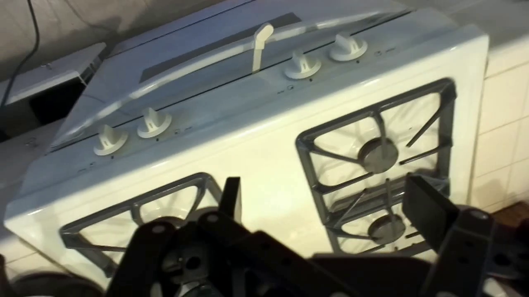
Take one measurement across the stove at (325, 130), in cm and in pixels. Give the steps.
True size ≈ 73.5 cm
Edges: (47, 154), (477, 117)
Size in the image = sqrt((477 - 47)^2 + (154 - 117)^2) = 432 px
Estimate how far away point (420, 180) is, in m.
0.148
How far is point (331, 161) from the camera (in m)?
0.538
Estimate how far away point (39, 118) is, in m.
1.073
